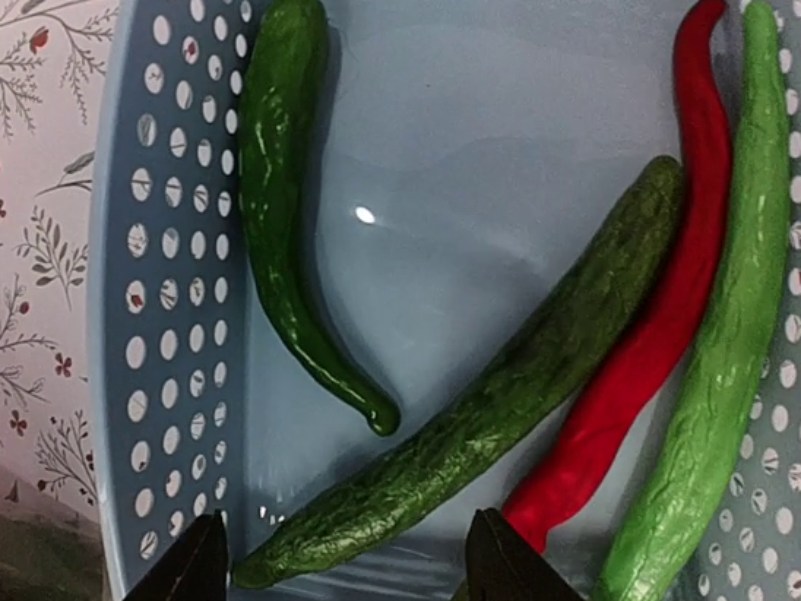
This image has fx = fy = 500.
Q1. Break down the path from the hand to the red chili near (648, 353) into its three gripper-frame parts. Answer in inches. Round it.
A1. right 4 in / up 0 in / forward 2 in

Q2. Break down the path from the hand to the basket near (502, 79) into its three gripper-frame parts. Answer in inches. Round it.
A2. right 2 in / up 3 in / forward 5 in

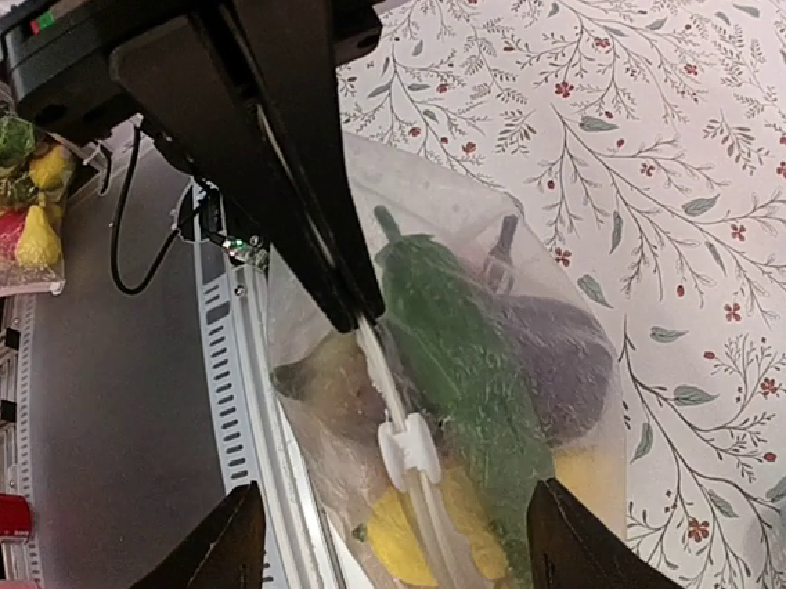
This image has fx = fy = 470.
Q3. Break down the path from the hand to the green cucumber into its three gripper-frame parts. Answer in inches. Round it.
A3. right 1 in / up 0 in / forward 2 in

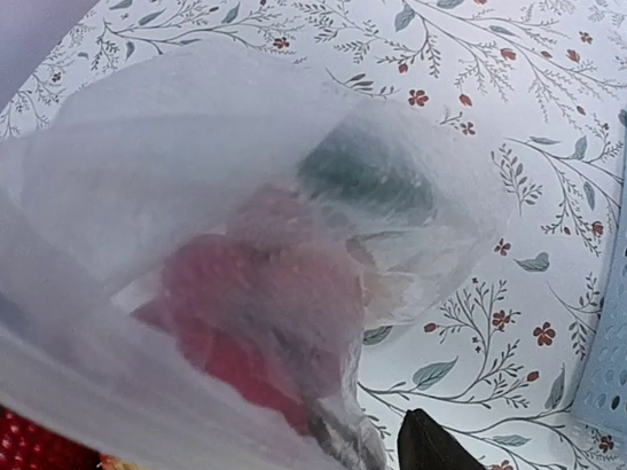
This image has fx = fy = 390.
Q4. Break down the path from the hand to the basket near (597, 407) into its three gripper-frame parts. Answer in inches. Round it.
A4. right 7 in / down 3 in / forward 2 in

